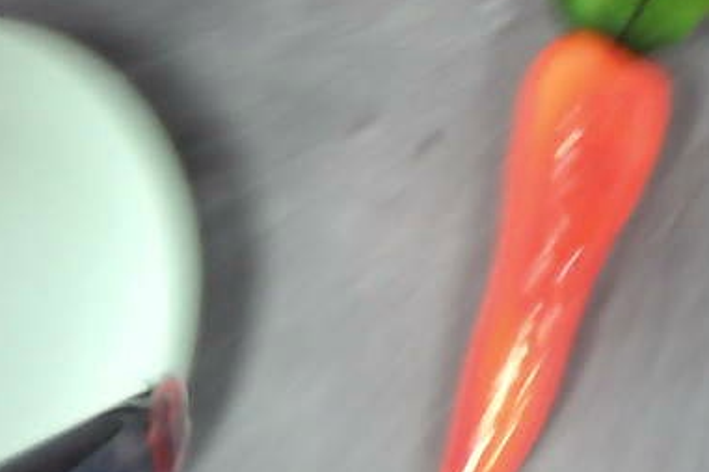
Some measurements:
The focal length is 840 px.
Robot, is the green plate located at x=0, y=246 under 40 centimetres from your finger tips?
[A] No
[B] Yes
Answer:
B
Based on this wrist cam shot, is the carrot located at x=549, y=246 left of where the TCP is now?
[A] No
[B] Yes
Answer:
A
Quick check: fingertips to the carrot located at x=549, y=246, along the approach axis, how far?
[A] 4.6 centimetres
[B] 6.5 centimetres
[C] 9.3 centimetres
[D] 13.4 centimetres
Answer:
C
